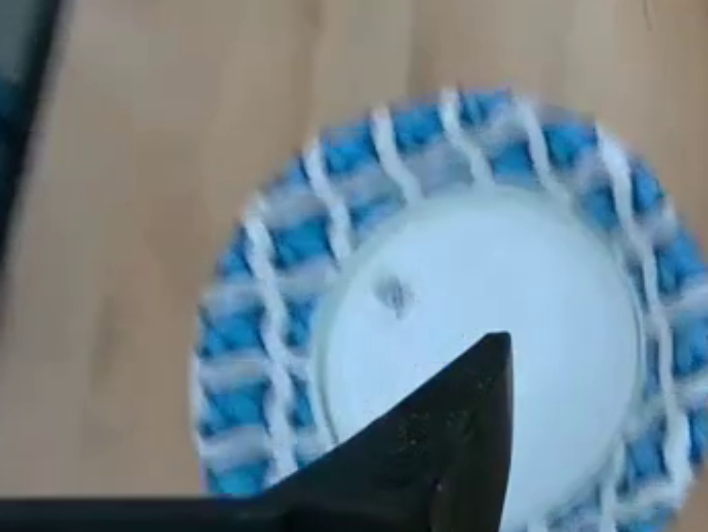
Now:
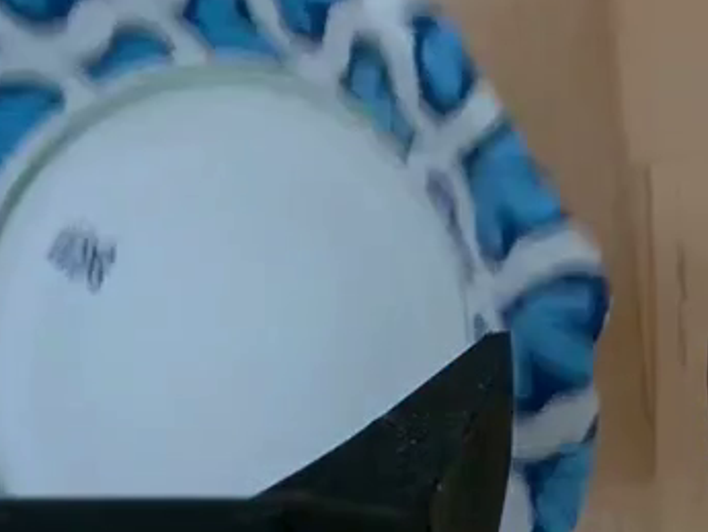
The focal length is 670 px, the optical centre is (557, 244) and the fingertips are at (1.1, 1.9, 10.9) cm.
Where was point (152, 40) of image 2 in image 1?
[466, 173]
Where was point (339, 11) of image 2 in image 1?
[584, 153]
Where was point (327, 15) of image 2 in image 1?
[576, 156]
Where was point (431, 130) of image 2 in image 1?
[636, 231]
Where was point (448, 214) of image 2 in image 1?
[635, 281]
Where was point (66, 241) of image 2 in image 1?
[387, 285]
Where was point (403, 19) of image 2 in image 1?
[623, 162]
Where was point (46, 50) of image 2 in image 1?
[407, 174]
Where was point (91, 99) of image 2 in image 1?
[421, 205]
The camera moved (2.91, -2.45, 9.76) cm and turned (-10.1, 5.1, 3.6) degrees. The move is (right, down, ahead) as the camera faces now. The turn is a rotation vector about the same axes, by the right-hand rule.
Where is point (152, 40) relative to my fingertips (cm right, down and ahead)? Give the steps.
In image 1: (466, 173)
Lens distortion: small
Without the rotation = (466, 173) rotated by (10.1, -5.1, -3.6) degrees = (392, 56)
Parallax in x = 392 - 152 = 240 px
Pixels from centre = 392 - 557 = -165 px
Depth = (focal length · move right - pixels from centre · move ahead) / parallax = (670 · 2.91 - (-165) · 9.76) / 240 = (1949.7 - (-1610.4)) / 240 = 3560.1 / 240 = 14.8 cm
Right of the camera = (x - centre x) · depth / focal length = (152 - 557) · 14.8 / 670 = -8.9 cm
Down from the camera = (y - centre y) · depth / focal length = (40 - 244) · 14.8 / 670 = -4.5 cm
Offset = (right, down, depth) - fingertips = (-8.9, -4.5, 14.8) - (1.1, 1.9, 10.9) = (-10.0, -6.4, 3.9) cm
Would the fingertips close on that exact spot? no
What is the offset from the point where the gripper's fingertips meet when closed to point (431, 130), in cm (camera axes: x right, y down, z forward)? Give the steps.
In image 1: (636, 231)
Lens distortion: small
Without the rotation = (636, 231) rotated by (10.1, -5.1, -3.6) degrees = (572, 109)
Parallax in x = 572 - 431 = 141 px
Pixels from centre = 572 - 557 = 15 px
Depth = (focal length · move right - pixels from centre · move ahead) / parallax = (670 · 2.91 - 15 · 9.76) / 141 = (1949.7 - 146.4) / 141 = 1803.3 / 141 = 12.8 cm
Right of the camera = (x - centre x) · depth / focal length = (431 - 557) · 12.8 / 670 = -2.4 cm
Down from the camera = (y - centre y) · depth / focal length = (130 - 244) · 12.8 / 670 = -2.2 cm
Offset = (right, down, depth) - fingertips = (-2.4, -2.2, 12.8) - (1.1, 1.9, 10.9) = (-3.5, -4.1, 1.9) cm
Would the fingertips close on that exact spot? no
